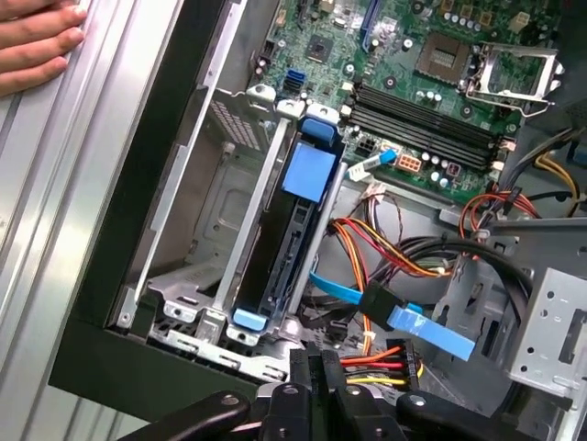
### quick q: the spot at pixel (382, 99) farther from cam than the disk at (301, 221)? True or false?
true

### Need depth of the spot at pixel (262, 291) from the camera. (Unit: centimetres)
19.4 cm from the camera.

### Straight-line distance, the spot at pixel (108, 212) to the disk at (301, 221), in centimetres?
It comes to 9.6 cm.

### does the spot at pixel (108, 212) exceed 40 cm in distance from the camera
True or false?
false

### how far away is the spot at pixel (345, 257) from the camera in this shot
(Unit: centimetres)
It's about 34.0 cm away.

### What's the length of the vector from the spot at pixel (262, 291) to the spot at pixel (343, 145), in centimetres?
Looks like 9.1 cm.

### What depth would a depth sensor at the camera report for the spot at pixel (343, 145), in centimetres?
Somewhere near 20.1 cm.

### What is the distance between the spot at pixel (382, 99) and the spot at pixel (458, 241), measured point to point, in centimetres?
14.1 cm or so.

